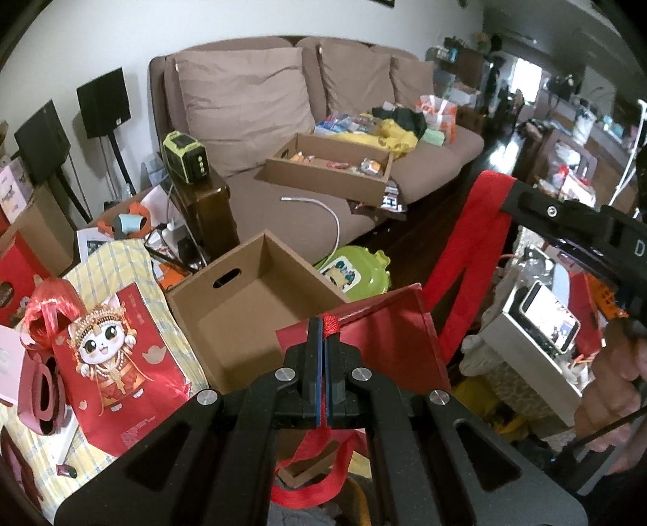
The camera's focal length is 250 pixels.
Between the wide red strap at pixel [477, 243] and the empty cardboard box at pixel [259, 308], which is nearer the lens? the wide red strap
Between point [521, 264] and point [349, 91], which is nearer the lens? point [521, 264]
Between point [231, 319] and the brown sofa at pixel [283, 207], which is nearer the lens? point [231, 319]
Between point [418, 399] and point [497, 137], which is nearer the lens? point [418, 399]
